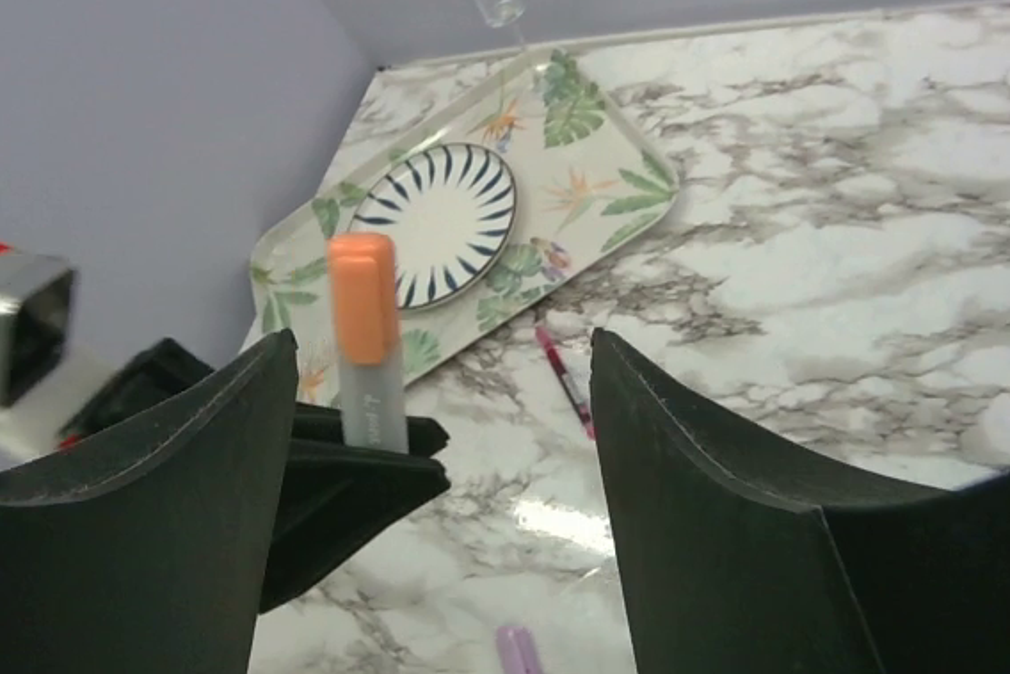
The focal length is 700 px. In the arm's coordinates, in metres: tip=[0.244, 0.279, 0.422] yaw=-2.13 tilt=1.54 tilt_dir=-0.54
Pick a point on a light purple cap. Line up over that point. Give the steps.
Light purple cap: at (514, 639)
Going straight down, the gripper lands at: (754, 643)
Gap right in the image ≈ -0.162 m
Gap up in the image ≈ 0.015 m
Image right, in the arm's axes = (cos(yaw), sin(yaw)) = (cos(-2.13), sin(-2.13)) = (-0.531, -0.848)
Image up, in the arm's axes = (-sin(yaw), cos(yaw)) = (0.848, -0.531)
Move = gap right × image right + gap up × image up = -0.162 × (-0.531, -0.848) + 0.015 × (0.848, -0.531) = (0.099, 0.129) m
New position = tip + move = (0.244, 0.279) + (0.099, 0.129) = (0.343, 0.408) m
Length of the move = √(0.099² + 0.129²) = 0.163 m
Already lined up (within 0.02 m)? 0.163 ≥ 0.02, so no
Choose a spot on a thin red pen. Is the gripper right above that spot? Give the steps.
Thin red pen: at (575, 399)
Going straight down, the gripper lands at: (754, 643)
Gap right in the image ≈ -0.095 m
Gap up in the image ≈ 0.184 m
Image right, in the arm's axes = (cos(yaw), sin(yaw)) = (cos(-2.13), sin(-2.13)) = (-0.531, -0.848)
Image up, in the arm's axes = (-sin(yaw), cos(yaw)) = (0.848, -0.531)
Move = gap right × image right + gap up × image up = -0.095 × (-0.531, -0.848) + 0.184 × (0.848, -0.531) = (0.206, -0.017) m
New position = tip + move = (0.244, 0.279) + (0.206, -0.017) = (0.450, 0.262) m
Length of the move = √(0.206² + (-0.017)²) = 0.207 m
Lined up (within 0.02 m)? 0.207 ≥ 0.02, so no
